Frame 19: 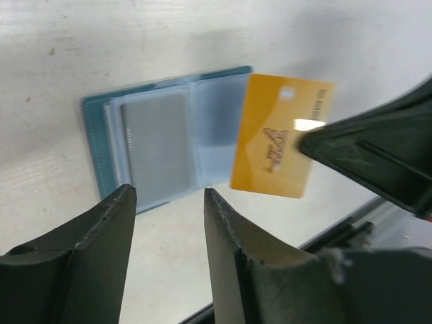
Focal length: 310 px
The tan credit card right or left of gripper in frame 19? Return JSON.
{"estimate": "right"}

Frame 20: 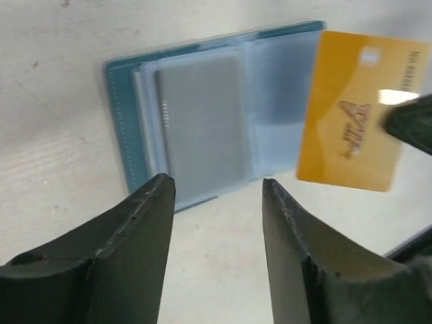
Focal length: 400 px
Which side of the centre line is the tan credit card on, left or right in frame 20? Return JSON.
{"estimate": "right"}

